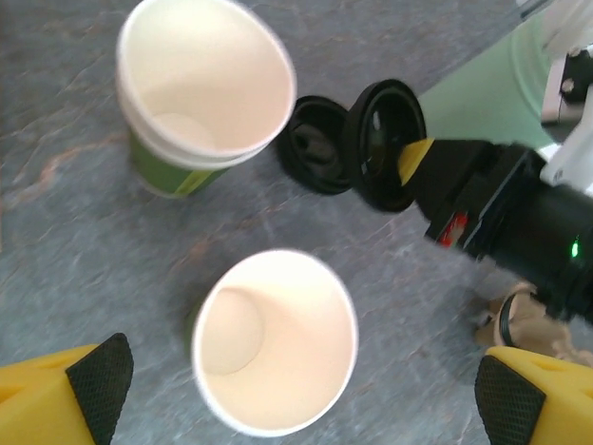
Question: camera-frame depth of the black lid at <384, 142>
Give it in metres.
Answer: Depth: 0.274 m.

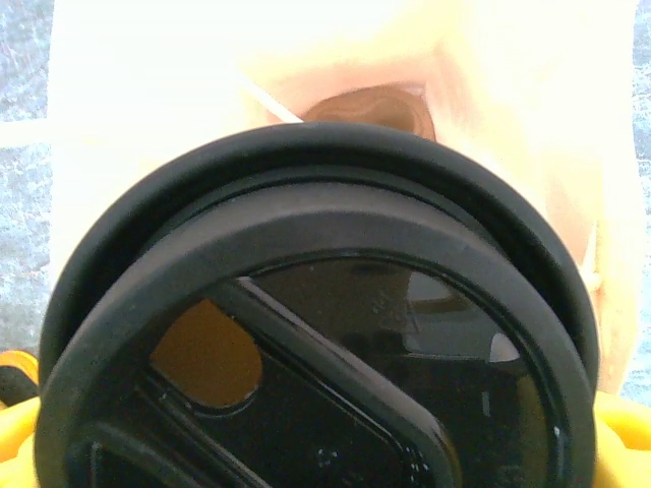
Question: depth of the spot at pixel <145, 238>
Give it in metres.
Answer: Depth: 0.064 m.

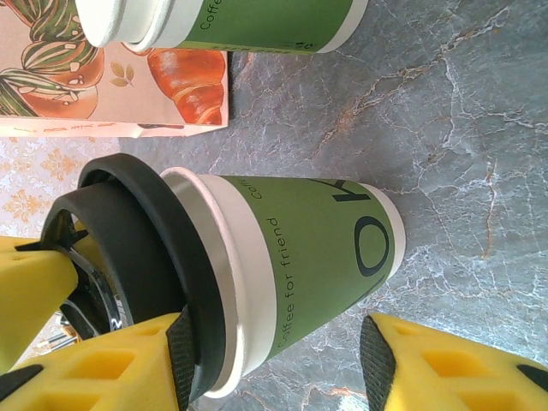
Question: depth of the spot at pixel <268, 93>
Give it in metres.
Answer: Depth: 0.251 m.

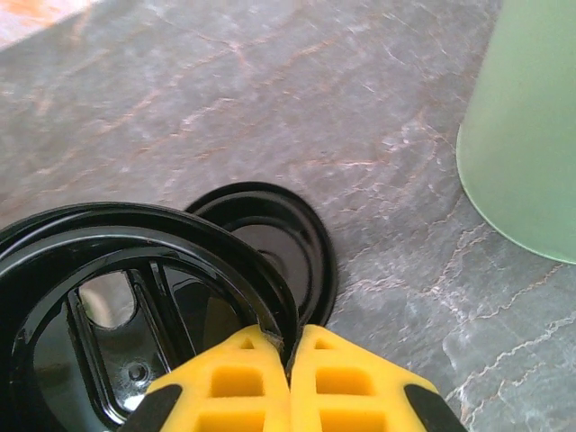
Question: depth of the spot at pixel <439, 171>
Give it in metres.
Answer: Depth: 0.181 m.

